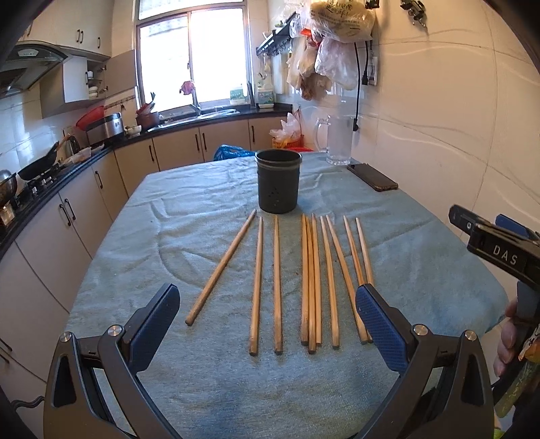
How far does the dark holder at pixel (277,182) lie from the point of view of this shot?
about 339 mm
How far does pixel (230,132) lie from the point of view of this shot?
about 1395 mm
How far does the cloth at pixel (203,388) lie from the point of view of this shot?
about 137 mm
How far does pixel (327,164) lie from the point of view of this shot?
about 583 mm
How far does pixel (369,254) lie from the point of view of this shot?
about 278 mm
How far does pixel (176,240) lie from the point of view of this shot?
about 317 mm
